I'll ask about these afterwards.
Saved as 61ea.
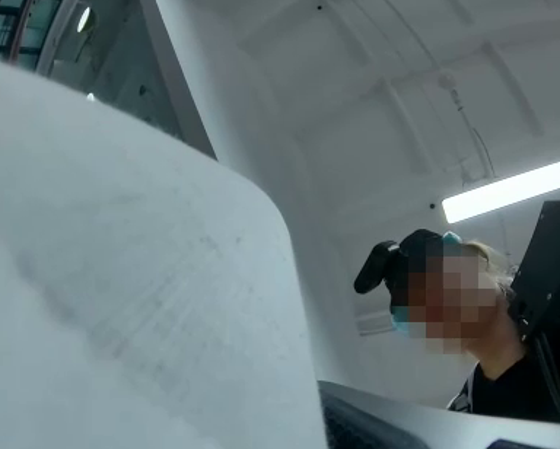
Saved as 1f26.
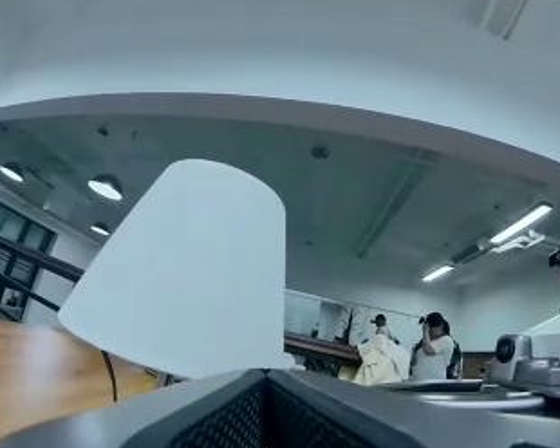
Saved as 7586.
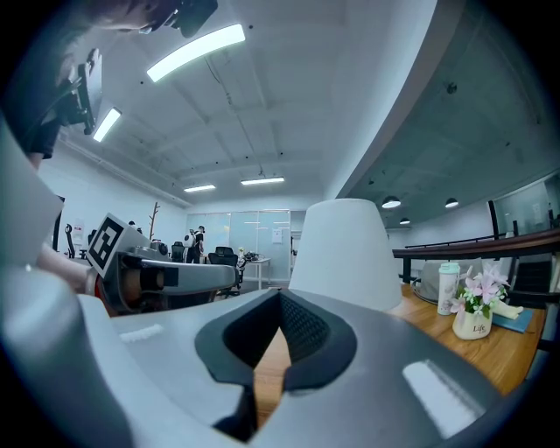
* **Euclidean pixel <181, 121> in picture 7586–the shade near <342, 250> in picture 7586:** 3.61 m
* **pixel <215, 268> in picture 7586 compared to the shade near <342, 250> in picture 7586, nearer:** pixel <215, 268> in picture 7586
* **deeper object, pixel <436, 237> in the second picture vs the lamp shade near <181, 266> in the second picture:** pixel <436, 237> in the second picture
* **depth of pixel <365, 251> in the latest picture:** 0.16 m
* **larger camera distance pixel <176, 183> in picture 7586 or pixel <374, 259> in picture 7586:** pixel <176, 183> in picture 7586
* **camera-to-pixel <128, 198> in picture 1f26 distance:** 4.95 m
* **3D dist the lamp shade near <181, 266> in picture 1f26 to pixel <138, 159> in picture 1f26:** 4.48 m
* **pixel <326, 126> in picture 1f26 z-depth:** 1.45 m
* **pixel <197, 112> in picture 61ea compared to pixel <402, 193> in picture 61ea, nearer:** pixel <197, 112> in picture 61ea
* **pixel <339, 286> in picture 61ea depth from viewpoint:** 2.27 m
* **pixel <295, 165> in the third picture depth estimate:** 3.49 m
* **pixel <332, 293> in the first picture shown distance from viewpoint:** 2.11 m
